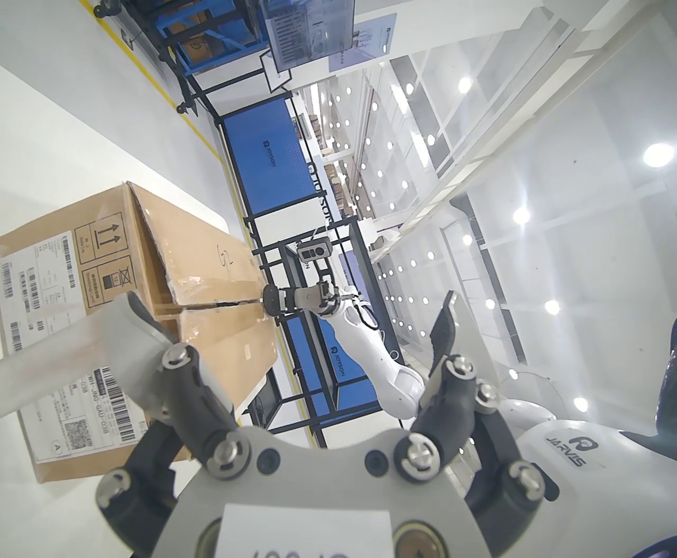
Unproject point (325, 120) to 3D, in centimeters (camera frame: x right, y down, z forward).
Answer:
(3.0, -324.1, 492.7)

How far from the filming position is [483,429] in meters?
0.075

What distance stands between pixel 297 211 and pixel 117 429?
11.164 feet

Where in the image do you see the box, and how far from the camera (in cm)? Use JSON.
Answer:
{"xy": [210, 263], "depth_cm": 29.5}

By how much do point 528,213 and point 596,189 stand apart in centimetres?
96.3

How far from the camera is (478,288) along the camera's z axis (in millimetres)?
4887

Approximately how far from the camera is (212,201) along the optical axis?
255.7cm

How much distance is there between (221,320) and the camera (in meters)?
0.285

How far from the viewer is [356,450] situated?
0.197 ft

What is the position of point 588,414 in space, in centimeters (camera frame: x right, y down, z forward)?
(418.6, 206.6, 363.2)

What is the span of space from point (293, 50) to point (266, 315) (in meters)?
3.004

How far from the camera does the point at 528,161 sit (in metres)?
3.924

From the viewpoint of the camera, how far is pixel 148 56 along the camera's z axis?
2013 mm

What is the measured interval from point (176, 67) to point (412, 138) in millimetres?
3952

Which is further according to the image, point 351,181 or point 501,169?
point 351,181

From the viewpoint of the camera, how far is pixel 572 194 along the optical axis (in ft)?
11.391

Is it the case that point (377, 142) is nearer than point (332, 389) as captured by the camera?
No

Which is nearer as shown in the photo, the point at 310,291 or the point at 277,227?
the point at 310,291
